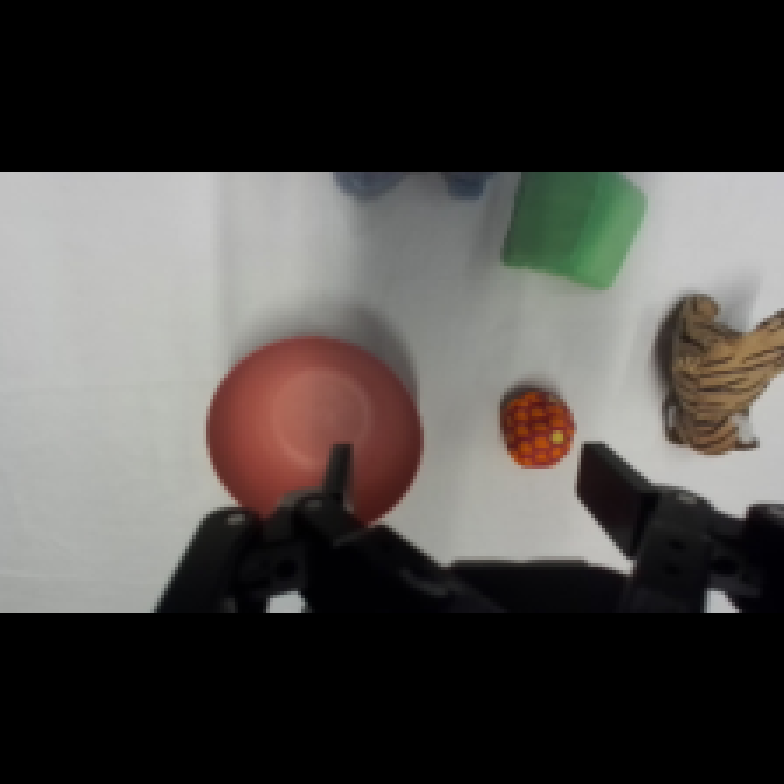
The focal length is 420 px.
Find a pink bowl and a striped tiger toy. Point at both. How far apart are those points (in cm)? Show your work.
Pink bowl: at (274, 421), depth ≈ 39.8 cm
Striped tiger toy: at (719, 372), depth ≈ 32.5 cm
Offset across the image ≈ 36.4 cm
Depth offset = 39.8 − 32.5 = 7.3 cm
Straight-line distance = √(offset across the image² + depth offset²) = √(36.4² + 7.3²) = 37.1 cm
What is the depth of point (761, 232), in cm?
35.9
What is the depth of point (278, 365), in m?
0.369
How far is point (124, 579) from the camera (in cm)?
44.7
